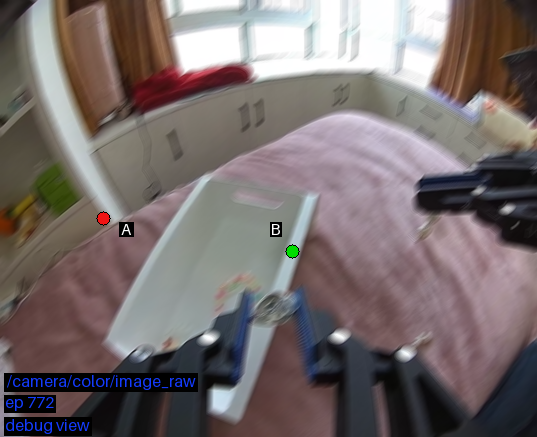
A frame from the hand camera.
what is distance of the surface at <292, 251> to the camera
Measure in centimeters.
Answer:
About 24.7 cm
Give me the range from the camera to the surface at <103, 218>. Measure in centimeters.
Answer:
About 47.7 cm
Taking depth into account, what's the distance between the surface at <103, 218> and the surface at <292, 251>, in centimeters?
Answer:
About 52.0 cm
